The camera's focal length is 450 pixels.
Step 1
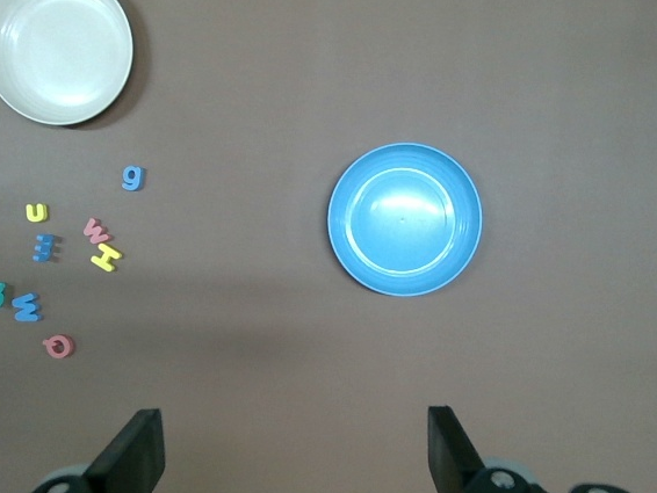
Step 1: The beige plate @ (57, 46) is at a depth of fifty-nine centimetres.
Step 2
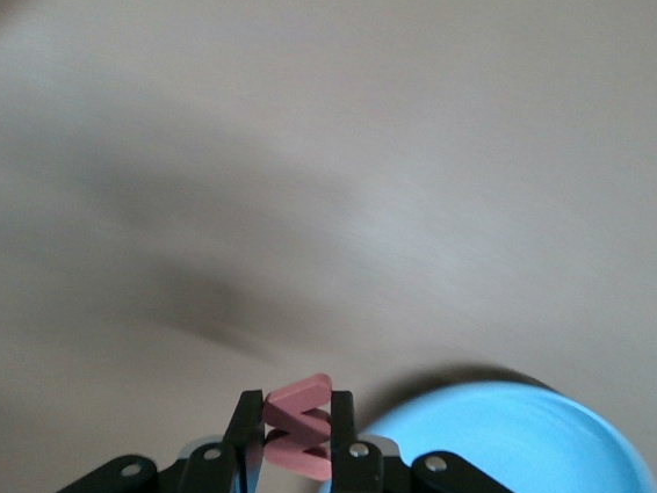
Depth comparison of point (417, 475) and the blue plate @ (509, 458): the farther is the blue plate @ (509, 458).
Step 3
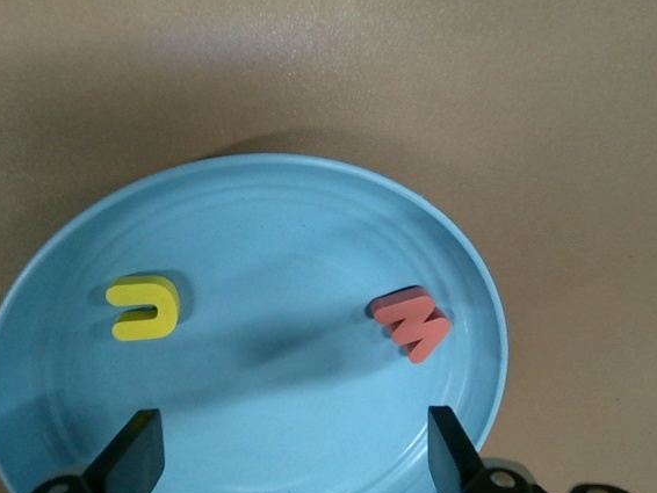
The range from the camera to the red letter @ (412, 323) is nineteen centimetres.
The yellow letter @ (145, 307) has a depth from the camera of seventeen centimetres.
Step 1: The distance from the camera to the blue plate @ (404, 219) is sixty centimetres.
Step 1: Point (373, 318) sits sixty-one centimetres from the camera.
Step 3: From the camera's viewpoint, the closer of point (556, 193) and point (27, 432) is point (27, 432).
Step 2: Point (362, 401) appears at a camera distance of twenty-six centimetres.
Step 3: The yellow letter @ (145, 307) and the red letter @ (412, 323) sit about eleven centimetres from each other.
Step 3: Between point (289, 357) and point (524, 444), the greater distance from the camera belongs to point (524, 444).
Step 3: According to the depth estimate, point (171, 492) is twenty centimetres from the camera.
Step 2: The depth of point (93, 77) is twenty-four centimetres.
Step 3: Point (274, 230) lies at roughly seventeen centimetres from the camera.
